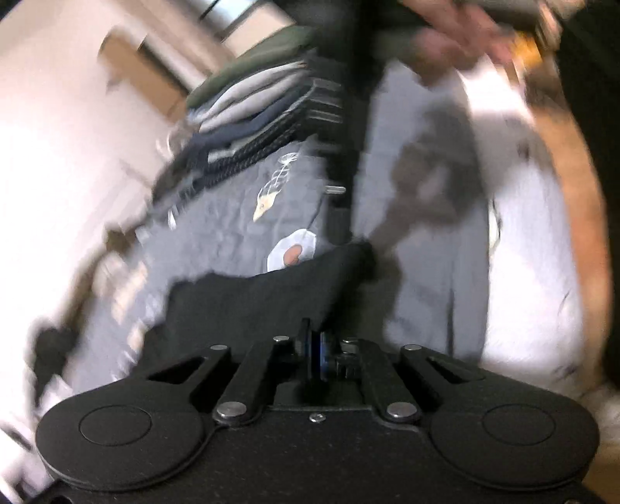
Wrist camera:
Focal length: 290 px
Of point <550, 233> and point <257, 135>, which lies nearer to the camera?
point <550, 233>

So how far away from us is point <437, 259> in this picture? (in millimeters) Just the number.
169

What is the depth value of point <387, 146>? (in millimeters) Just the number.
261

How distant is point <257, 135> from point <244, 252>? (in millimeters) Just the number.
268

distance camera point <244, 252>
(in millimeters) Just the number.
332

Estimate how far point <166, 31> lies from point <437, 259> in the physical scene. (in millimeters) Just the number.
1861

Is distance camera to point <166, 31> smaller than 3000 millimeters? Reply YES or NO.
YES.

